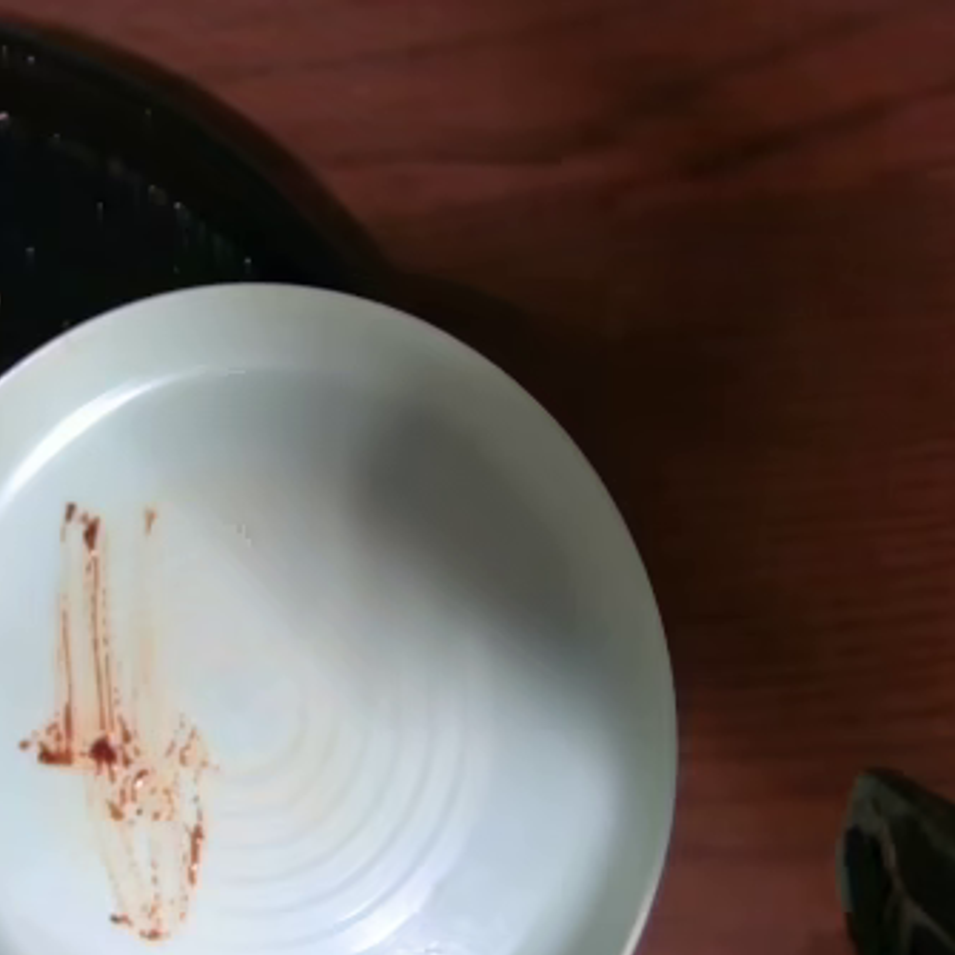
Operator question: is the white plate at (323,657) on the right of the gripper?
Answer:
No
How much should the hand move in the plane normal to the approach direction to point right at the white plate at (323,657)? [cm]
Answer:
Left: 1.2 cm, then down: 5.1 cm
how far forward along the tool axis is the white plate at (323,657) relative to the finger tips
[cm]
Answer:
~11.2 cm
